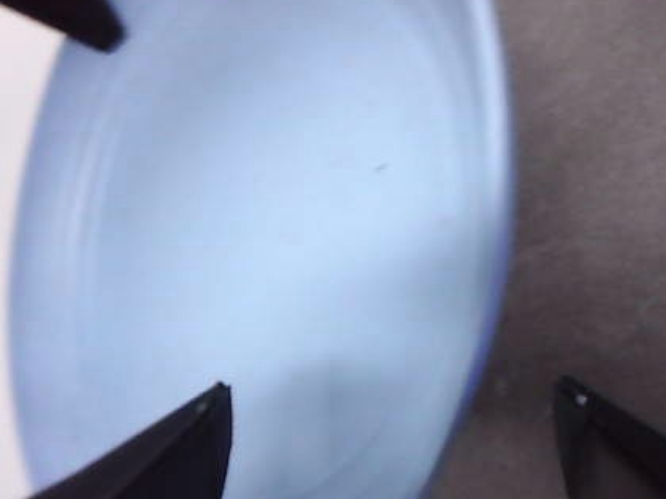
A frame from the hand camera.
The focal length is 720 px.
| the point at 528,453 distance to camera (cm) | 37.2 |
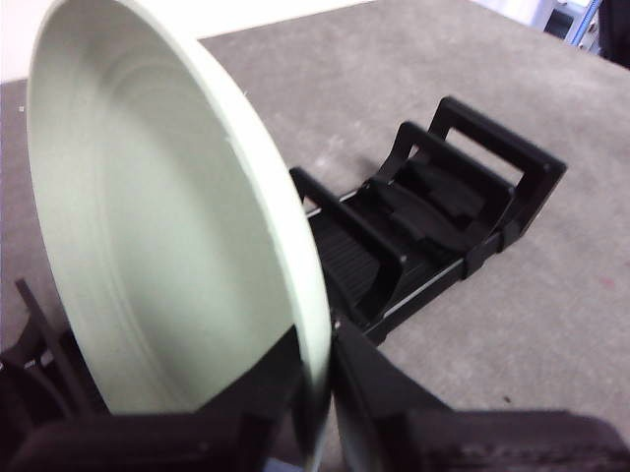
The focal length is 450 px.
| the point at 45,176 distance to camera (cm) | 20.1 |
